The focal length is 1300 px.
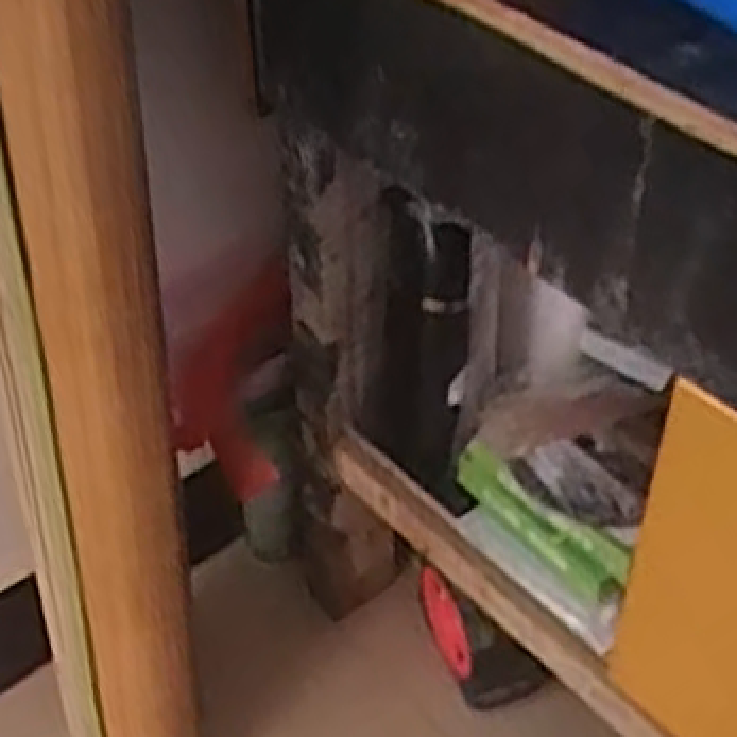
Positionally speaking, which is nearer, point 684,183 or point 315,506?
point 684,183

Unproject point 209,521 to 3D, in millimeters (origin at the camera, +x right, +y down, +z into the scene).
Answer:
(-147, 140, 1200)

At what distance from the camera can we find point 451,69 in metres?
0.632

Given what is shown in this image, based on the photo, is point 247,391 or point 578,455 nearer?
point 578,455

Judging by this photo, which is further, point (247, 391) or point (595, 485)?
point (247, 391)

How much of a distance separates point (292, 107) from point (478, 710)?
55.7 centimetres

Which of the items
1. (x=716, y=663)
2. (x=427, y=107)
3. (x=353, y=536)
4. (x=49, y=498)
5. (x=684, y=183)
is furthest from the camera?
(x=353, y=536)

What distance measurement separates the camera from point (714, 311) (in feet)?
1.876

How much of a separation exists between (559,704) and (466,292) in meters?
0.440

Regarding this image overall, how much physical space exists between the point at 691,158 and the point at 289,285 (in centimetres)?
41.5

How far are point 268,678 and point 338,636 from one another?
0.071 meters

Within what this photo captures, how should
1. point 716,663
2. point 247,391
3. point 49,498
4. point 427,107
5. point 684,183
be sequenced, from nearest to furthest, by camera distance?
point 684,183
point 427,107
point 716,663
point 49,498
point 247,391

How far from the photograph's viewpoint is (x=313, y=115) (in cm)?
77.9

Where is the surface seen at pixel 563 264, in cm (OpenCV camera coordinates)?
(9.5, -5.1, 64.1)

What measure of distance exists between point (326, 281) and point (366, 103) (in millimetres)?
194

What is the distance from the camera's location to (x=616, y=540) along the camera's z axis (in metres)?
0.809

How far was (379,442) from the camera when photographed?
37.83 inches

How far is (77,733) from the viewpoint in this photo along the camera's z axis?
102.0 cm

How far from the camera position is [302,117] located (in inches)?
30.86

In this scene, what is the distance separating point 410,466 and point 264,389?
0.427ft

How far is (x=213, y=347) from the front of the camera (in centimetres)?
94.2

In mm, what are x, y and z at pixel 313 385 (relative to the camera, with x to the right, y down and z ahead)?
(-43, 13, 1001)

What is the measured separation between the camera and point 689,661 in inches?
30.51
